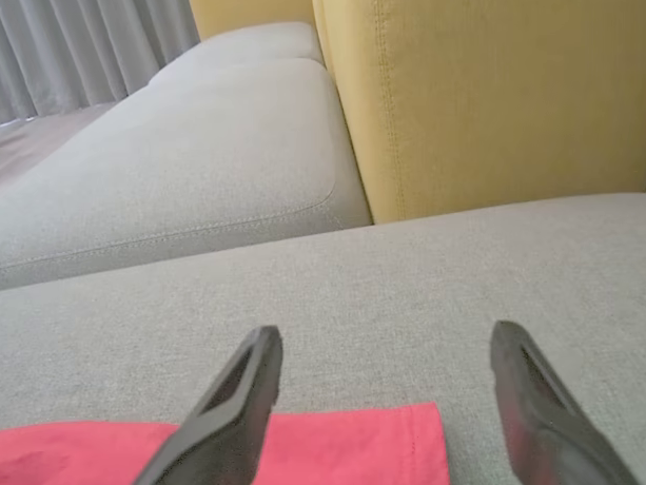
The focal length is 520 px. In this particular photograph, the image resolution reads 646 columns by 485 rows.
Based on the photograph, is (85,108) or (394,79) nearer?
(394,79)

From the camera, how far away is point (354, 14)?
52.8 cm

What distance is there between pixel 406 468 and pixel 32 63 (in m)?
4.111

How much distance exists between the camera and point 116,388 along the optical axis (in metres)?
0.295

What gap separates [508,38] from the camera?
48.0 cm

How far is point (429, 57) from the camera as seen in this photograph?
0.493 m

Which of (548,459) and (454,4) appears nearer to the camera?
(548,459)

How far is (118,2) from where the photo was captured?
350.2 cm

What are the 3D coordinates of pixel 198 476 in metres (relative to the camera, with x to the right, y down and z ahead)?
(-0.018, 0.034, 0.074)

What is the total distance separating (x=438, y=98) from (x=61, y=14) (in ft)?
12.050

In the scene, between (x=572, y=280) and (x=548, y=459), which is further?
(x=572, y=280)

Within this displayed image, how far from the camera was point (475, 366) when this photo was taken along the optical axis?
0.258 m

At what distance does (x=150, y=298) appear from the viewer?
39.1 centimetres

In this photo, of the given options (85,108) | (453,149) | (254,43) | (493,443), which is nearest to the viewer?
(493,443)

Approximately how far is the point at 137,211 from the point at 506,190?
0.430 metres

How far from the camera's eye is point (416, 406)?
21.6 cm

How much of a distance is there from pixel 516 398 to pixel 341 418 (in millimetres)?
151

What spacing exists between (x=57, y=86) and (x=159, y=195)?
350.5cm

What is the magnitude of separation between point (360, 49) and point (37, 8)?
3667mm

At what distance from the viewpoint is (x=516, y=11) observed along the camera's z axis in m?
0.470

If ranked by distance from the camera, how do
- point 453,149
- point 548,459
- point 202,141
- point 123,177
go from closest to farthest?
point 548,459 < point 453,149 < point 123,177 < point 202,141

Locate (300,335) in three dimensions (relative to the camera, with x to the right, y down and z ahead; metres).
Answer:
(-0.013, 0.056, 0.307)

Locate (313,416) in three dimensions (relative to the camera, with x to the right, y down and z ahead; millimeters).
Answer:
(-4, 80, 232)
